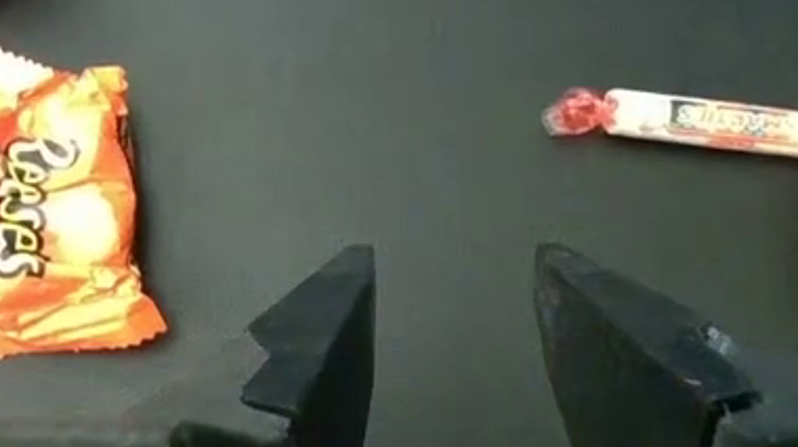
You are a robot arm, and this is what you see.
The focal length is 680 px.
Prompt: my fingertips and the pale stick: how far apart?
(A) 4 inches
(B) 2 inches
Response: (A) 4 inches

